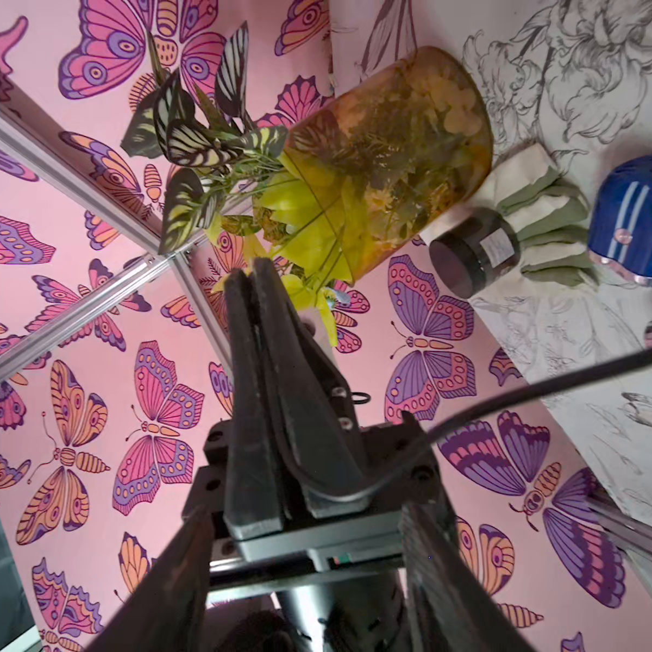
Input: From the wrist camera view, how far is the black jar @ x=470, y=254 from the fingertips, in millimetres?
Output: 328 mm, roughly.
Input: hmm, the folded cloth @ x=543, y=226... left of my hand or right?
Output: The answer is right.
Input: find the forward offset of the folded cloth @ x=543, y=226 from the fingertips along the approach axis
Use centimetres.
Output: Roughly 25.8 cm ahead of the tips.
